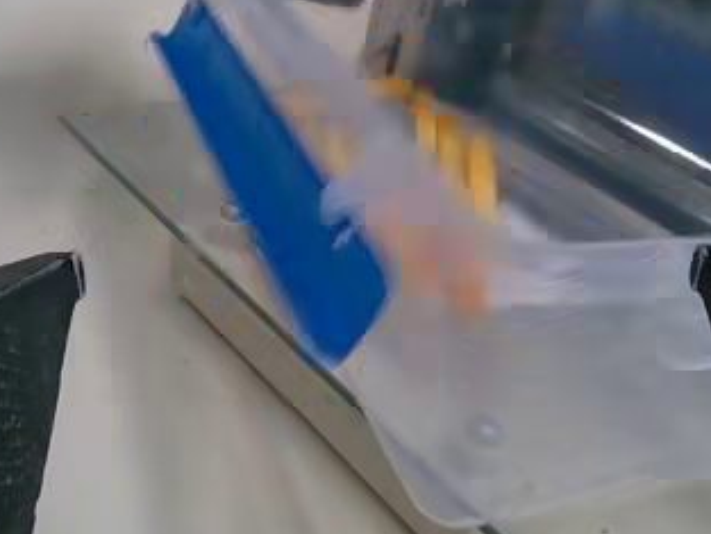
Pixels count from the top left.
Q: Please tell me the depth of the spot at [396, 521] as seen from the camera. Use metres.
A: 0.225 m.
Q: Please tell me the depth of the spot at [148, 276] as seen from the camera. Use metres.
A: 0.287 m.
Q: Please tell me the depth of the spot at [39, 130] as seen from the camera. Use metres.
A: 0.351 m.
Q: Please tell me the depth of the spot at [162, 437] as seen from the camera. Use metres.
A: 0.232 m.
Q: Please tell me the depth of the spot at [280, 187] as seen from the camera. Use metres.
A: 0.197 m.
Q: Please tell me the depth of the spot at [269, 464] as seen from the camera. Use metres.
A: 0.232 m.
